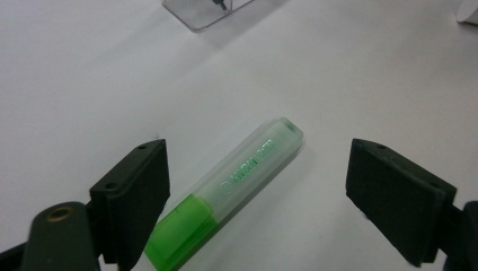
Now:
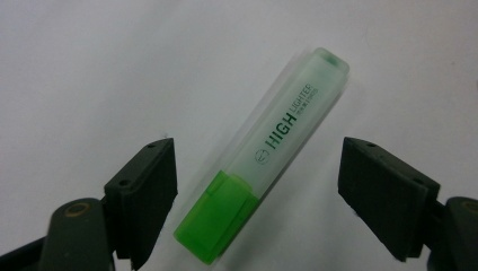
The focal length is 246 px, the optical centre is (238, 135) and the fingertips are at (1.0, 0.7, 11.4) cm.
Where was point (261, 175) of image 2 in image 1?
[222, 202]
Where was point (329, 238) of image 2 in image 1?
out of view
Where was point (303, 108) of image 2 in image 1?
[264, 156]
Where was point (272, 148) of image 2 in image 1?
[235, 182]
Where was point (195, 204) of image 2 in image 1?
[163, 219]
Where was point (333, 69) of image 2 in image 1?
[290, 133]
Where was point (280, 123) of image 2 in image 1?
[244, 164]
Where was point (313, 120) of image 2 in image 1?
[271, 166]
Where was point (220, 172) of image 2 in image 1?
[190, 195]
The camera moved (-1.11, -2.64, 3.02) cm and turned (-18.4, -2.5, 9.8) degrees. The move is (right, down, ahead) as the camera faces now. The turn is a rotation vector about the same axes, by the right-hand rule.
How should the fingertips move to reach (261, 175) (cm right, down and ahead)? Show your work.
In image 1: (222, 202)
Lens distortion: small
Corrected for the turn = (222, 202) rotated by (18.4, 2.5, -9.8) degrees = (238, 122)
Parallax in y = 122 - 175 = -53 px
Pixels from centre = 122 - 135 = -13 px
Depth = (focal length * move down - pixels from centre * move ahead) / parallax = (246 * (-2.64) - (-13) * 3.02) / (-53) = (-649.44 - (-39.26)) / (-53) = -610.18 / (-53) = 11.5 cm
Right of the camera = (x - centre x) * depth / focal length = (261 - 238) * 11.5 / 246 = 1.1 cm
Down from the camera = (y - centre y) * depth / focal length = (175 - 135) * 11.5 / 246 = 1.9 cm
From the fingertips = (right, down, depth) - fingertips = (1.1, 1.9, 11.5) - (1.0, 0.7, 11.4) = (0.1, 1.2, 0.1) cm
Between the fingers? maybe
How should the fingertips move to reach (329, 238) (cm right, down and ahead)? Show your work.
In image 1: out of view, so can't triangulate
Estimated depth ≈ 12.3 cm
Right of the camera = (x - centre x) * depth / focal length = (329 - 238) * 12.3 / 246 = 4.5 cm
Down from the camera = (y - centre y) * depth / focal length = (238 - 135) * 12.3 / 246 = 5.2 cm
From the fingertips = (right, down, depth) - fingertips = (4.5, 5.2, 12.3) - (1.0, 0.7, 11.4) = (3.5, 4.5, 0.9) cm
Between the fingers? no
